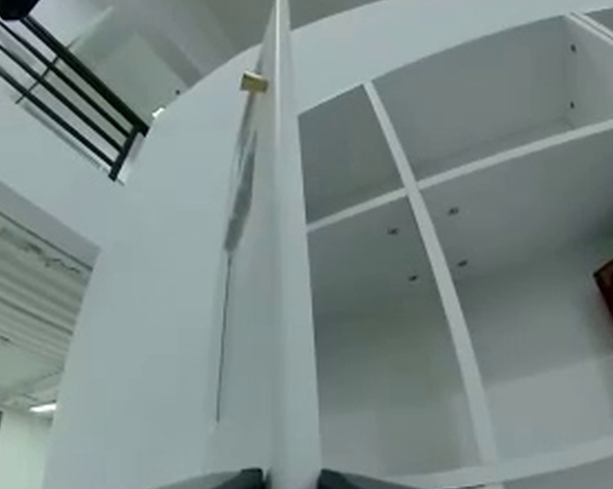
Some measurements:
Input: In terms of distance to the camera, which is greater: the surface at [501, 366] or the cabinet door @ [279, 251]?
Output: surface at [501, 366]
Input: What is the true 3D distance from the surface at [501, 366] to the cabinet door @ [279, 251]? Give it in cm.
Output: 47.7
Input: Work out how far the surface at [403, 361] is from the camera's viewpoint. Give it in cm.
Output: 52.5
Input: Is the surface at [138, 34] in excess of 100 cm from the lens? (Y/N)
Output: Y
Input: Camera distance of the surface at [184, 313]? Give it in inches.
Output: 36.5
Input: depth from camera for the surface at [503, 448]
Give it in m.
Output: 0.387
